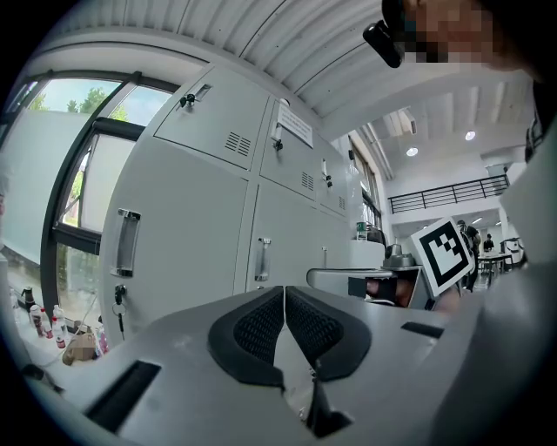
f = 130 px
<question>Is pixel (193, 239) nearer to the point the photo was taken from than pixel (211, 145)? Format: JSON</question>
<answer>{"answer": true}</answer>
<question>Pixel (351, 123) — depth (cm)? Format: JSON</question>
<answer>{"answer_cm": 121.4}</answer>
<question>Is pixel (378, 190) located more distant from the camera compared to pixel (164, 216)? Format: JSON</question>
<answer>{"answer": true}</answer>
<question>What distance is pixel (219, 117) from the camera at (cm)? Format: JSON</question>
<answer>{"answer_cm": 29.8}</answer>
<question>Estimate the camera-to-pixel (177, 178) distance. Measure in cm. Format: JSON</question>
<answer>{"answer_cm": 21.6}</answer>
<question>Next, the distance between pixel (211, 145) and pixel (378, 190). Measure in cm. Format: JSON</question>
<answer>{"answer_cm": 659.9}</answer>
